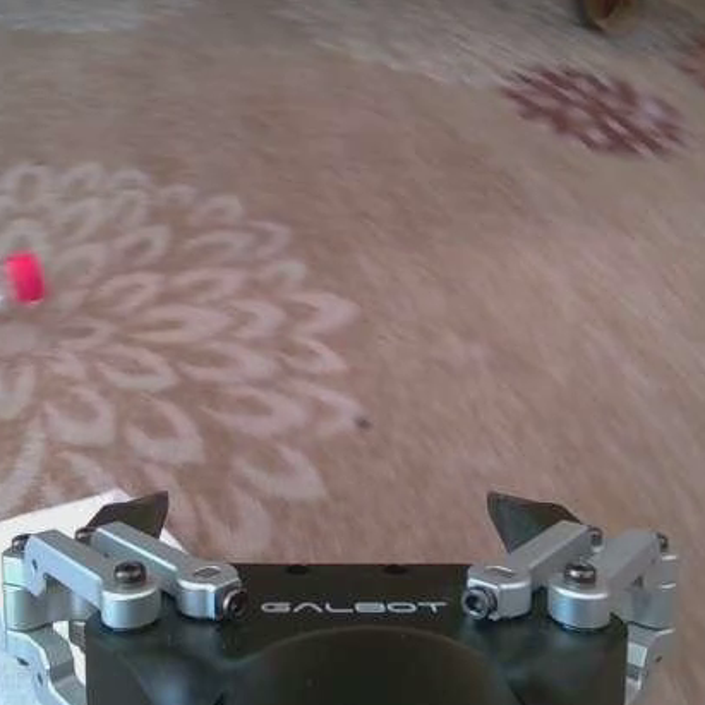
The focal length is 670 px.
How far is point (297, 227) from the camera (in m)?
0.549
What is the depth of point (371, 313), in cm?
48.5
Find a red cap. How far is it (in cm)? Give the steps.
Location: (24, 270)
Endpoints: (19, 252), (32, 300)
Size in pixels = sqrt((32 - 19)**2 + (300 - 252)**2) = 50 px
True size ~ 3.1 cm
Depth = focal length * true size / size in pixels = 670 * 3.1 / 50 = 41.5 cm
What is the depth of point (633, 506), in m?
0.389
